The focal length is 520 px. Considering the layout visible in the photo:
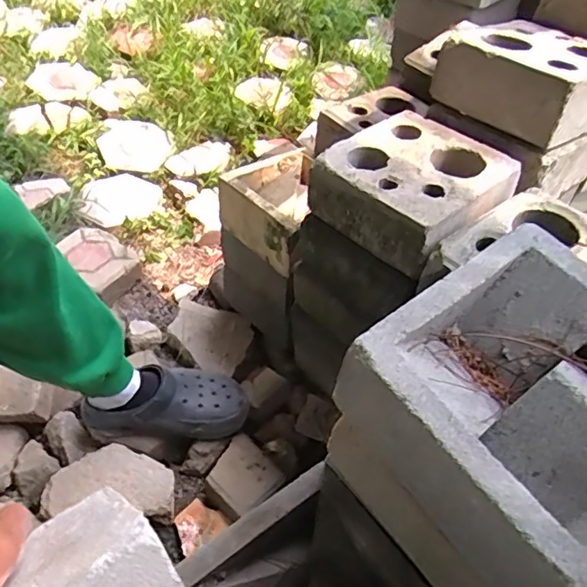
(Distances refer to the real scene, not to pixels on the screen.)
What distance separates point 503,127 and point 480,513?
1.886 feet

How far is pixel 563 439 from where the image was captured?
1.125 ft

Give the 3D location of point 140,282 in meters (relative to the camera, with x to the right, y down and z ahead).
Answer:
(-0.339, -0.024, 1.163)

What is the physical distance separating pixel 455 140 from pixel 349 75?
3.428ft

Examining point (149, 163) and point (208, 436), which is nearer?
point (208, 436)

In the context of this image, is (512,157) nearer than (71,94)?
Yes

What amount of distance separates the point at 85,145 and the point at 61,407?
2.669ft

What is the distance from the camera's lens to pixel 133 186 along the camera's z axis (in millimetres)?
1370

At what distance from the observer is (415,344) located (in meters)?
0.38

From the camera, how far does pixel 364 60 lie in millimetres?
1725

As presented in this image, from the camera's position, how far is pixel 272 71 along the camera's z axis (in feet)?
5.47

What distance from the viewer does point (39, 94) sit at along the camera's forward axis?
155.7 centimetres

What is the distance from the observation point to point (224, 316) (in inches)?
42.12

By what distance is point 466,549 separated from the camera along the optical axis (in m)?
0.36

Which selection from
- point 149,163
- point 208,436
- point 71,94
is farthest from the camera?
point 71,94

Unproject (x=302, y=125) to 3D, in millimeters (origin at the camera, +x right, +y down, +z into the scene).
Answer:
(25, -490, 1531)

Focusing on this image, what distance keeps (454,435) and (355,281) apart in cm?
41.6

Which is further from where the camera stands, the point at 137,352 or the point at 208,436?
the point at 137,352

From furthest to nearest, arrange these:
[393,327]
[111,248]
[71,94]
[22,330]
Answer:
[71,94], [111,248], [22,330], [393,327]

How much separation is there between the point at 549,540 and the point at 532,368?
14.1cm

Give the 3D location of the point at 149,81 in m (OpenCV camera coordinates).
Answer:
(-0.428, -0.630, 1.561)

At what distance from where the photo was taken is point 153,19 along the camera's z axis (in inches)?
69.56

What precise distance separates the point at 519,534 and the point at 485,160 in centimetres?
51.1
